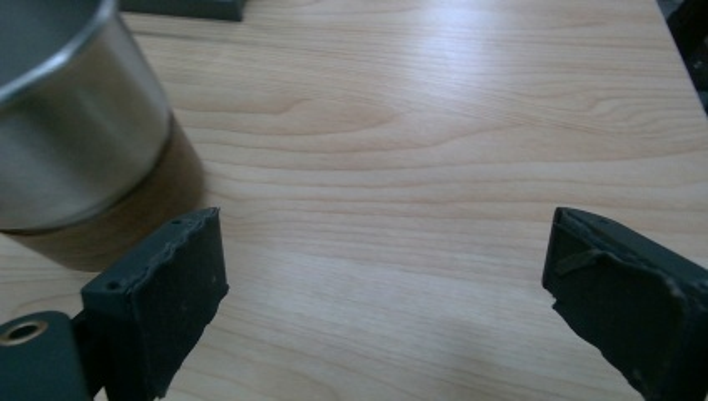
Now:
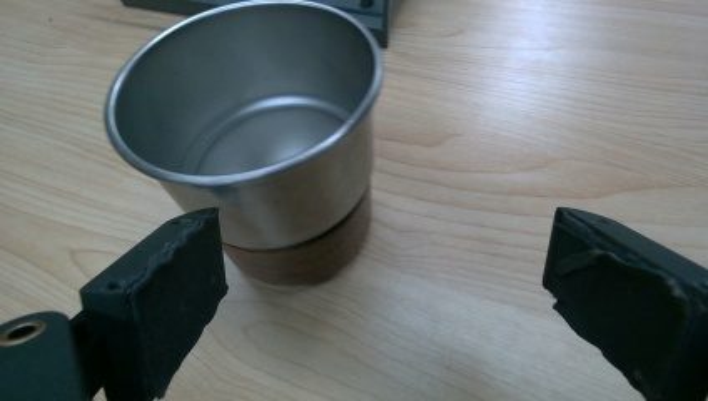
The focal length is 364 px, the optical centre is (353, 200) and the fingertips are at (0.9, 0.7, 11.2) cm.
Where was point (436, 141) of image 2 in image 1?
[284, 107]
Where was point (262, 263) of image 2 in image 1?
[54, 245]
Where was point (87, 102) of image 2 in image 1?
out of view
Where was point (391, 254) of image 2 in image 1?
[229, 225]
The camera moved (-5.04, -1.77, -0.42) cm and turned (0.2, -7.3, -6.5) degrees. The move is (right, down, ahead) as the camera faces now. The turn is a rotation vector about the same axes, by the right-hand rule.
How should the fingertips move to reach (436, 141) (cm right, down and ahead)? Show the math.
Same point in image 1: (284, 107)
Lens distortion: small
With the camera's turn undone = (284, 107) rotated by (-0.2, 7.3, 6.5) degrees = (342, 105)
Disparity in x = 342 − 436 = -94 px
Pixels from centre = 342 − 353 = -11 px
Depth = (focal length × move right − pixels from centre × move ahead) / disparity = (364 × (-5.04) − (-11) × (-0.42)) / (-94) = (-1834.56 − 4.62) / (-94) = -1839.18 / (-94) = 19.6 cm
Right of the camera = (x − centre x) × depth / focal length = (436 − 353) × 19.6 / 364 = 4.5 cm
Down from the camera = (y − centre y) × depth / focal length = (141 − 200) × 19.6 / 364 = -3.2 cm
From the fingertips = (right, down, depth) − fingertips = (4.5, -3.2, 19.6) − (0.9, 0.7, 11.2) = (3.6, -3.9, 8.4) cm
Would closing now pinch that exact spot? no
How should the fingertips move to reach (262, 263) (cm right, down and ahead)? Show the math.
Same point in image 1: (54, 245)
Lens distortion: small
With the camera's turn undone = (54, 245) rotated by (-0.2, 7.3, 6.5) degrees = (122, 214)
Disparity in x = 122 − 262 = -140 px
Pixels from centre = 122 − 353 = -231 px
Depth = (focal length × move right − pixels from centre × move ahead) / disparity = (364 × (-5.04) − (-231) × (-0.42)) / (-140) = (-1834.56 − 97.02) / (-140) = -1931.58 / (-140) = 13.8 cm
Right of the camera = (x − centre x) × depth / focal length = (262 − 353) × 13.8 / 364 = -3.4 cm
Down from the camera = (y − centre y) × depth / focal length = (263 − 200) × 13.8 / 364 = 2.4 cm
From the fingertips = (right, down, depth) − fingertips = (-3.4, 2.4, 13.8) − (0.9, 0.7, 11.2) = (-4.3, 1.7, 2.6) cm
Would closing now pinch that exact spot? no
